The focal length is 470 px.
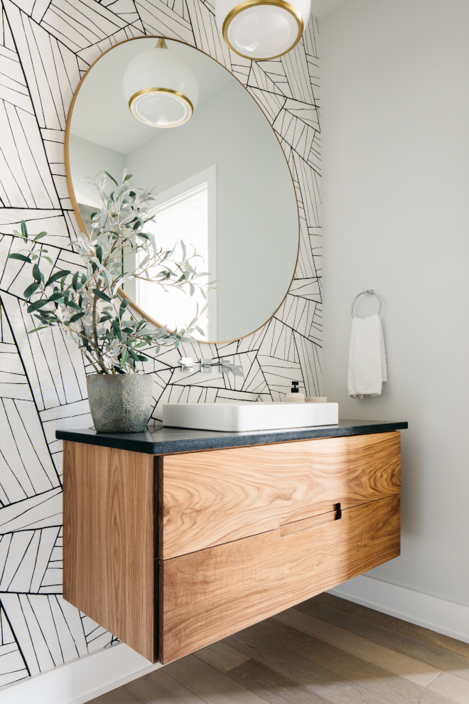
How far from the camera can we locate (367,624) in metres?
1.91

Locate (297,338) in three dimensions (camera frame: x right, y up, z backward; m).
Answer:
(0.30, 0.07, -2.23)

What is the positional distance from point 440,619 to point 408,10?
8.43ft

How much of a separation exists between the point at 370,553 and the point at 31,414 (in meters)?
1.24

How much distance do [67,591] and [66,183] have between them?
124 cm

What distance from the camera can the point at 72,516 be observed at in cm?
135

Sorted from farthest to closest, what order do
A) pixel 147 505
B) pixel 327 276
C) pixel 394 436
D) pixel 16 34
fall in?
1. pixel 327 276
2. pixel 394 436
3. pixel 16 34
4. pixel 147 505

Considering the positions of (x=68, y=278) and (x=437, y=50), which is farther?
(x=437, y=50)

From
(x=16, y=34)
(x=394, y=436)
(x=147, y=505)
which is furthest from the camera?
(x=394, y=436)

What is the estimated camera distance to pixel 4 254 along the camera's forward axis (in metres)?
1.35

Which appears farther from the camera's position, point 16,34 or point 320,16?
point 320,16

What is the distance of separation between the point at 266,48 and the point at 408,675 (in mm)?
2054

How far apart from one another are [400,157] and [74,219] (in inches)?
56.6

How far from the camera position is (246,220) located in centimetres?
201

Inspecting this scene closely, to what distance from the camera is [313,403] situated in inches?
61.3

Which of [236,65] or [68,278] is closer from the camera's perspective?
[68,278]

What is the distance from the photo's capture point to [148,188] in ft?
5.56

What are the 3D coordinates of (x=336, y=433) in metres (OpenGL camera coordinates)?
(0.33, -0.26, -1.52)

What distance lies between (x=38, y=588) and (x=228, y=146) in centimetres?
175

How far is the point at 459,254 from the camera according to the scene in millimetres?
1851

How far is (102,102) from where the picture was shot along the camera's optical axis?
1568 mm

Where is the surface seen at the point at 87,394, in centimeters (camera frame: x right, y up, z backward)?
(-45, -13, -143)

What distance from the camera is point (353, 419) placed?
217cm
